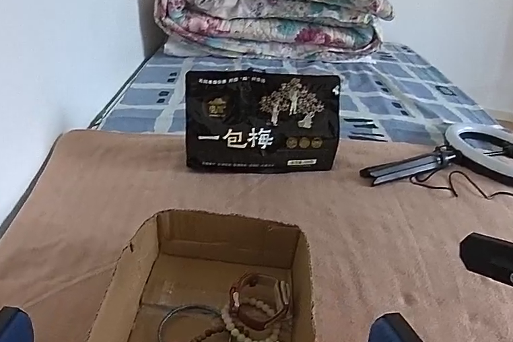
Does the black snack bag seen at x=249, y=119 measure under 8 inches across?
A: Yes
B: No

A

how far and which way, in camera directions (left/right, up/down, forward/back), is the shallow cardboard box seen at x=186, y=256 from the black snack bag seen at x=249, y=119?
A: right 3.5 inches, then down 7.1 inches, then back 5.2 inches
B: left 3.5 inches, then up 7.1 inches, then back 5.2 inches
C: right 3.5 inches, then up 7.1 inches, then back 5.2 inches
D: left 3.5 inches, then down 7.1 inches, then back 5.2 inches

D

